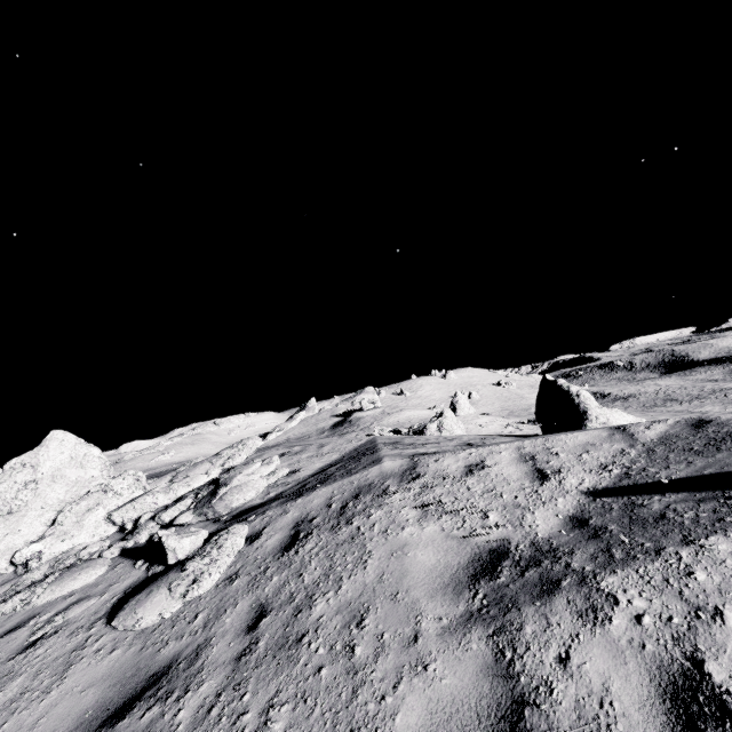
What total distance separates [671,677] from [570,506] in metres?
2.59

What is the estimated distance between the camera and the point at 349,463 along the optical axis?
9.13 meters

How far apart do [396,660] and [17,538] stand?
11.5 m

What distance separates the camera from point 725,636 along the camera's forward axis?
261cm

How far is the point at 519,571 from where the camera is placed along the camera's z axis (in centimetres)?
395

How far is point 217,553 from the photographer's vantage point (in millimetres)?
5863

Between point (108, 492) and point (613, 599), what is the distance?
37.8ft

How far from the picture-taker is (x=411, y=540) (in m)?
4.75

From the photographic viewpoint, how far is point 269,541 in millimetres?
6070

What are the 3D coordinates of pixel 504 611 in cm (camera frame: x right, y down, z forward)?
(129, 227, 339)

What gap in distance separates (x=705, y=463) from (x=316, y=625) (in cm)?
541

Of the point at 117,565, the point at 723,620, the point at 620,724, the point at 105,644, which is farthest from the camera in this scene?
the point at 117,565

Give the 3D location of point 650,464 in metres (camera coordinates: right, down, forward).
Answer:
(4.30, 1.50, 5.54)

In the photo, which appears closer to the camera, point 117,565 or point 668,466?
point 668,466

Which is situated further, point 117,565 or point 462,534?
point 117,565

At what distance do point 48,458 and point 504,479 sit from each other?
13.0 meters

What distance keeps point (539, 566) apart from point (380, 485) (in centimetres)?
300

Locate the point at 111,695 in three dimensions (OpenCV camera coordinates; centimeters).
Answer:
(-288, 374, 415)

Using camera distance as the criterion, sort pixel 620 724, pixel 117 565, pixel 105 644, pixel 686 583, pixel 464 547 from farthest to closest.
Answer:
pixel 117 565
pixel 105 644
pixel 464 547
pixel 686 583
pixel 620 724

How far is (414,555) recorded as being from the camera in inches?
176

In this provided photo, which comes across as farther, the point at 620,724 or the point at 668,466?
the point at 668,466

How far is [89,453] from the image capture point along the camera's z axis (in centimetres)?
1160

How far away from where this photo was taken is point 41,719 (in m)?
4.15
